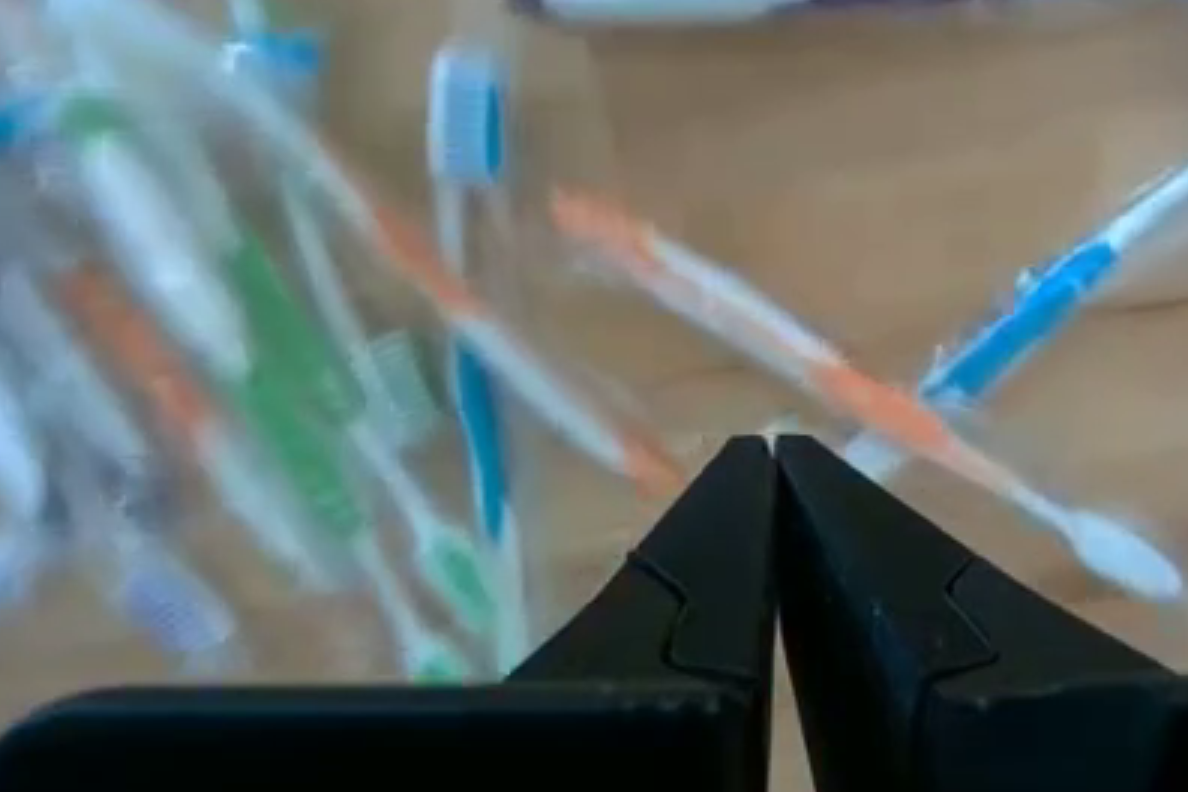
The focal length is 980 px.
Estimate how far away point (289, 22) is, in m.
0.224
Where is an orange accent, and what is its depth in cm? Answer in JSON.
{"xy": [124, 331], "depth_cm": 24.1}
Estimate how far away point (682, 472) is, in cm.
26.0
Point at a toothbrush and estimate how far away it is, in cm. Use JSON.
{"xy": [691, 286], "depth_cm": 24.1}
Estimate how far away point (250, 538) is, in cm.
26.6
